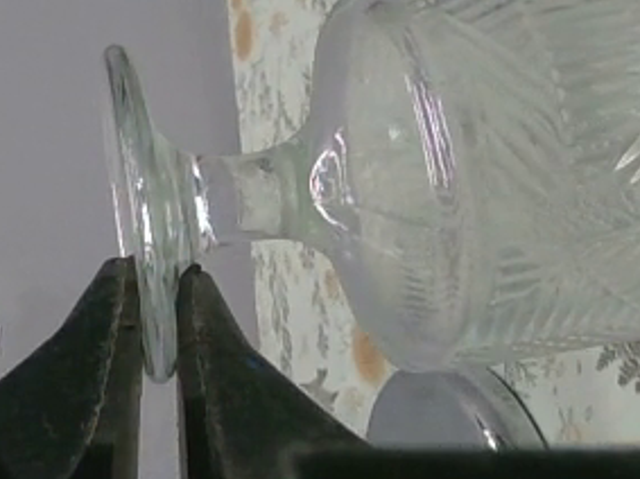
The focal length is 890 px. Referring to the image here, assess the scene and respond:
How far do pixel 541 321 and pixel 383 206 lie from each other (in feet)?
0.096

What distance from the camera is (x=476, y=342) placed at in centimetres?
13.8

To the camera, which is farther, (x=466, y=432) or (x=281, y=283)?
(x=281, y=283)

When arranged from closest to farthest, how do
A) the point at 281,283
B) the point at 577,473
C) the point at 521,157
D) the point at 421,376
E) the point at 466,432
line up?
the point at 577,473, the point at 521,157, the point at 466,432, the point at 421,376, the point at 281,283

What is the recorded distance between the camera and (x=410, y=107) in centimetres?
13.0

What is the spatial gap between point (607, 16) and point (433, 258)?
0.147ft

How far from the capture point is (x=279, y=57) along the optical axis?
2.119 ft

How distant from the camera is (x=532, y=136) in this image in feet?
0.425

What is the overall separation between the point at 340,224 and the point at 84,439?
0.071m

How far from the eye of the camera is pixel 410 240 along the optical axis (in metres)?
0.132

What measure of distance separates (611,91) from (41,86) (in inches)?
25.00

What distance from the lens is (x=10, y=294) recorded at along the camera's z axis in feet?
2.196

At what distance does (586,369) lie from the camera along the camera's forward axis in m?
0.383

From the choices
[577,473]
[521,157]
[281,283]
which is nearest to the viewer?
[577,473]

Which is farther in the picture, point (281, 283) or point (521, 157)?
point (281, 283)

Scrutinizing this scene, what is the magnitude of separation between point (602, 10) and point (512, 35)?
0.59 inches

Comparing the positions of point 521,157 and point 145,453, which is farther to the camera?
point 145,453

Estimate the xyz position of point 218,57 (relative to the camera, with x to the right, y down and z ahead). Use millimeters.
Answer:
(-89, -160, 768)

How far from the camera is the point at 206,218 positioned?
0.472 ft

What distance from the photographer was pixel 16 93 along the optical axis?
689mm

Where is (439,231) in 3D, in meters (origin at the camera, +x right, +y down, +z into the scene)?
(0.016, -0.001, 0.130)

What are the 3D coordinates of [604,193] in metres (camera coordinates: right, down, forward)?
(0.040, -0.007, 0.133)

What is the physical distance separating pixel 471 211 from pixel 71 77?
63.8 cm
